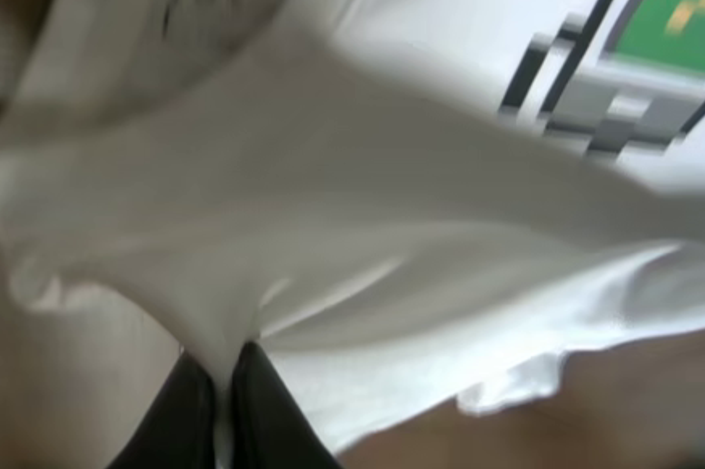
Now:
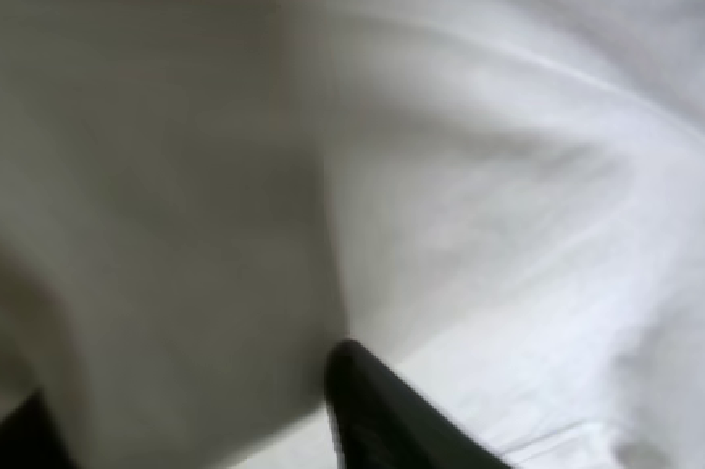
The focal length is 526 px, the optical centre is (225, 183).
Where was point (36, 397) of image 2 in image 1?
on the gripper
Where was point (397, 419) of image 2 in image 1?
on the gripper
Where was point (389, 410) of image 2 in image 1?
on the gripper
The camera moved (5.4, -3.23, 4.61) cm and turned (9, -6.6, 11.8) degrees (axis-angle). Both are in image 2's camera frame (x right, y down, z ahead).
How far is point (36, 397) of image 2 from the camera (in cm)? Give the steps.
Match in image 1: it moves with the camera, so can't triangulate
Depth by eye ≈ 7.0 cm
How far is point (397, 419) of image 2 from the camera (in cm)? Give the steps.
Match in image 1: it moves with the camera, so can't triangulate
Depth by eye ≈ 6.6 cm
